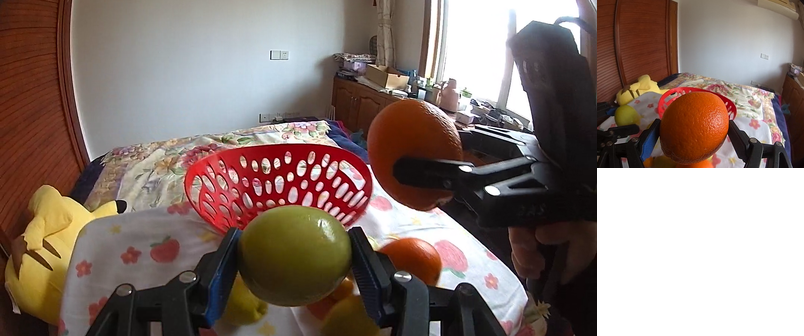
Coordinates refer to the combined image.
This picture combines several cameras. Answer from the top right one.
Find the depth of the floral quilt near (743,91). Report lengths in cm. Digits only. 112.4
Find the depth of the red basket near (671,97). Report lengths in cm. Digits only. 35.8
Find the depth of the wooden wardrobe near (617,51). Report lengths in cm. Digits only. 58.3
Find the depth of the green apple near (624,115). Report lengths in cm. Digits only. 11.2
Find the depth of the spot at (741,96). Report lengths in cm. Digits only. 105.1
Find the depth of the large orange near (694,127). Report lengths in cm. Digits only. 7.2
